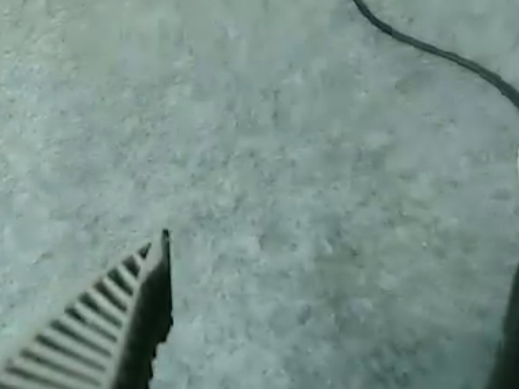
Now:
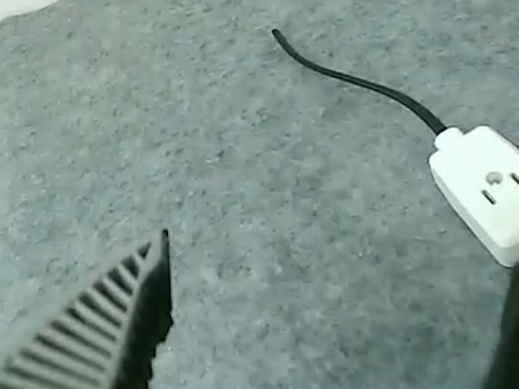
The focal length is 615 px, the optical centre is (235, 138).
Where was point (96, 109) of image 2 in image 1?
[144, 51]
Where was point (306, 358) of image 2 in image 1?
[350, 350]
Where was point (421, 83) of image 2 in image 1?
[514, 64]
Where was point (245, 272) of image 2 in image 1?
[289, 246]
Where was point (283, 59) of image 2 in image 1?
[356, 19]
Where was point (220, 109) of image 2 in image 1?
[279, 66]
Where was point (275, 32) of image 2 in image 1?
out of view
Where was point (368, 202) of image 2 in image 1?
[436, 189]
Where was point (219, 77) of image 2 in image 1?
[281, 30]
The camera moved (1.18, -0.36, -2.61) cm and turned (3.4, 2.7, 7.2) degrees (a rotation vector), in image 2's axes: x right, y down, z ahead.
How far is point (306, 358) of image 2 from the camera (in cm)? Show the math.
Same point in image 1: (350, 350)
Lens distortion: small
Without the rotation = (350, 350) rotated by (-3.4, -2.7, -7.2) degrees = (351, 375)
Disparity in x = 351 − 306 = 45 px
Pixels from centre = 351 − 235 = 116 px
Depth = (focal length × move right − pixels from centre × move ahead) ÷ disparity = (615 × 1.18 − 116 × (-2.61)) ÷ 45 = (725.7 − (-302.76)) ÷ 45 = 1028.46 ÷ 45 = 22.9 cm
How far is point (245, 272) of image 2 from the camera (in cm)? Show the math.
Same point in image 1: (289, 246)
Lens distortion: small
Without the rotation = (289, 246) rotated by (-3.4, -2.7, -7.2) degrees = (276, 278)
Disparity in x = 276 − 245 = 31 px
Pixels from centre = 276 − 235 = 41 px
Depth = (focal length × move right − pixels from centre × move ahead) ÷ disparity = (615 × 1.18 − 41 × (-2.61)) ÷ 31 = (725.7 − (-107.01)) ÷ 31 = 832.71 ÷ 31 = 26.9 cm
